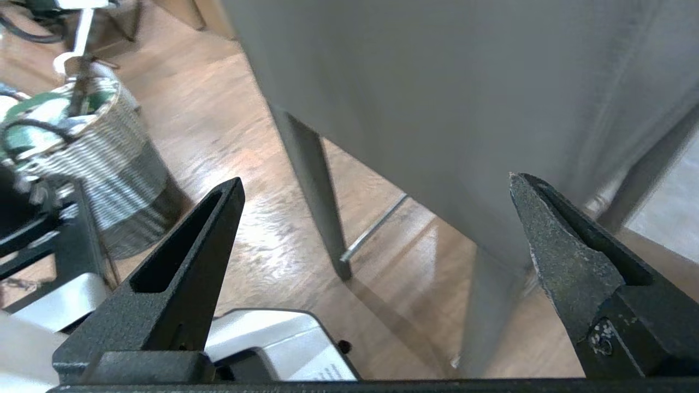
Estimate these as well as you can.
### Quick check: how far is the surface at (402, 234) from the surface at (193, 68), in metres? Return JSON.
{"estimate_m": 1.356}

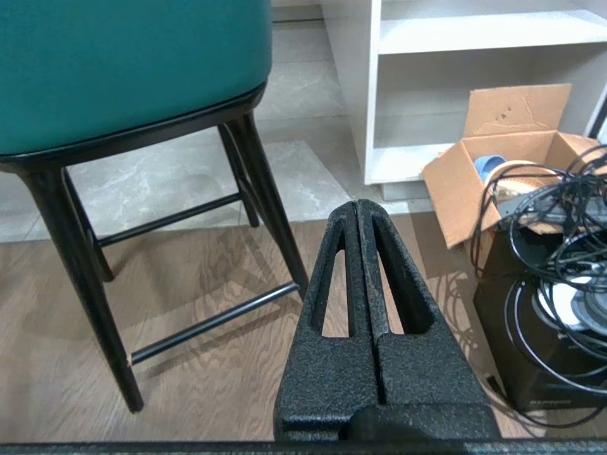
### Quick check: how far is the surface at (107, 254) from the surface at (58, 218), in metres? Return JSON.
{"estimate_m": 0.600}

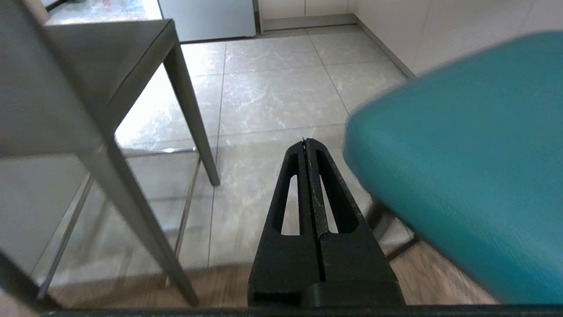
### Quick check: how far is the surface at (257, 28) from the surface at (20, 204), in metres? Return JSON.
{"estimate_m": 1.721}

